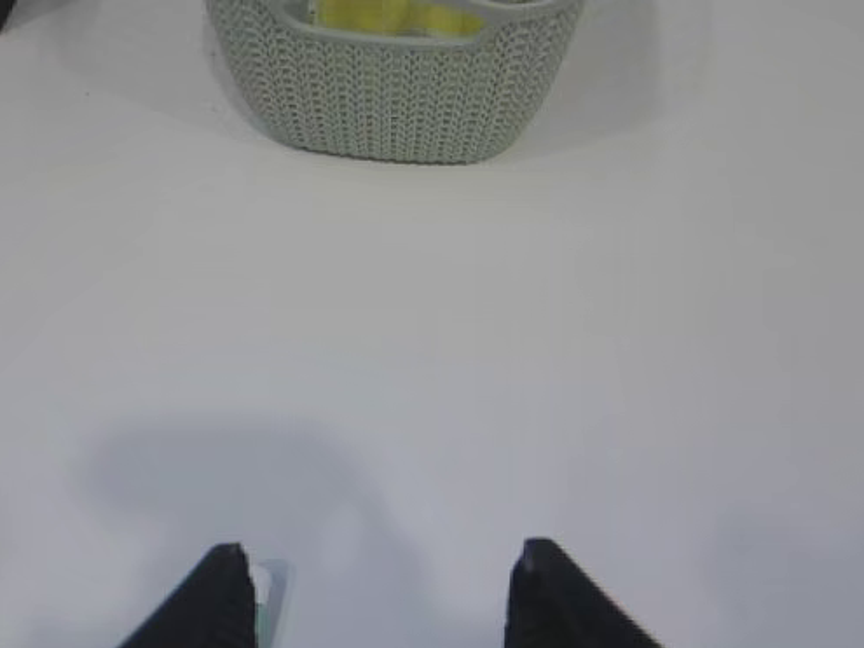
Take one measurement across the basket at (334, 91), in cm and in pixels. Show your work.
Real size ≈ 12.8 cm
Edges: (236, 82), (550, 82)
Apparent size = 550 − 236 = 314 px
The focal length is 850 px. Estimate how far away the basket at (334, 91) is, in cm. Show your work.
Depth = focal length × real size ÷ apparent size = 850 × 12.8 ÷ 314 = 34.6 cm
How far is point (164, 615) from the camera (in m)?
0.095
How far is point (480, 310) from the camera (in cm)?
34.3
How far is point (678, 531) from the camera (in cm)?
30.1
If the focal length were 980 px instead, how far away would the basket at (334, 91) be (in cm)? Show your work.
Depth = focal length × real size ÷ apparent size = 980 × 12.8 ÷ 314 = 39.9 cm
